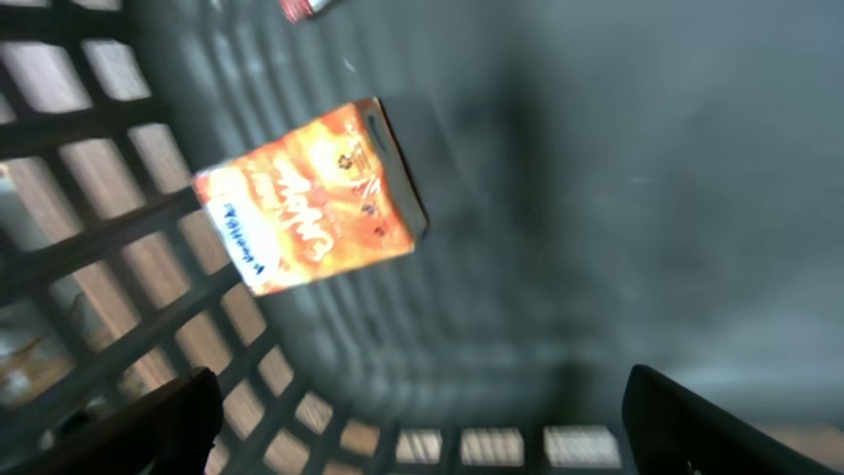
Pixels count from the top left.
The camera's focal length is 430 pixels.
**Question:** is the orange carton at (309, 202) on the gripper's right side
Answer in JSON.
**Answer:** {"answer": false}

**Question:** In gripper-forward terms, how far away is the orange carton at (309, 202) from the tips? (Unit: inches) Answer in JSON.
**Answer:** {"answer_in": 2.7}

